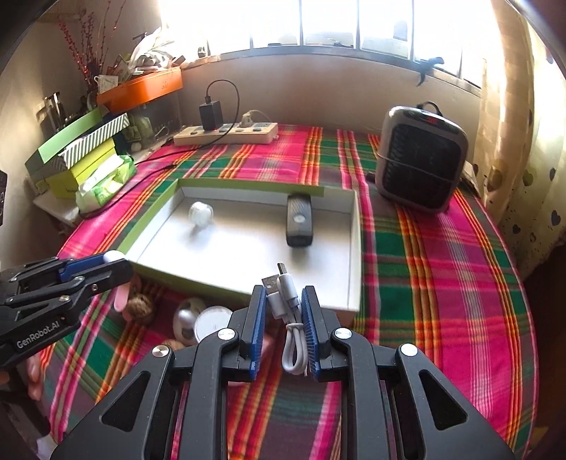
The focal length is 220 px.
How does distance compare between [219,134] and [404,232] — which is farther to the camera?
[219,134]

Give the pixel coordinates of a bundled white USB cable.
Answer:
[283, 293]

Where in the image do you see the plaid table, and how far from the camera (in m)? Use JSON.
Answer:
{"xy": [443, 265], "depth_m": 0.199}

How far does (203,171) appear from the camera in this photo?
35.5cm

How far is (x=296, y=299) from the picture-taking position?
0.114m

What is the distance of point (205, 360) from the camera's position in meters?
0.063

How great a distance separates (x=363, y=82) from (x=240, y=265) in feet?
1.664

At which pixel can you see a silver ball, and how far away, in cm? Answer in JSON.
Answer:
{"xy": [188, 316], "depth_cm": 15.2}

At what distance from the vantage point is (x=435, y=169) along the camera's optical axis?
0.207 metres

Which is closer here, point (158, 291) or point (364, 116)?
point (158, 291)

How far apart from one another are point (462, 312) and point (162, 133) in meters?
0.764

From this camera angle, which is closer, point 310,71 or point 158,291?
point 158,291

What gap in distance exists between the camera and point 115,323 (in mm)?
167

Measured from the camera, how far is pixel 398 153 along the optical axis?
22.6cm

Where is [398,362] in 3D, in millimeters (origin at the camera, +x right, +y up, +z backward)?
(42, -45, -60)

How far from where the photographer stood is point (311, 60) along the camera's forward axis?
15.86 inches

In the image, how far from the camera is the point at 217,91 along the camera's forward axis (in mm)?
513

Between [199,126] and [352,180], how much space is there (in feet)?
1.364

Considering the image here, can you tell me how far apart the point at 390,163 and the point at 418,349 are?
0.240 metres

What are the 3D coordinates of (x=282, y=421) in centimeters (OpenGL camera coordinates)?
(0.1, -13.3, -11.6)
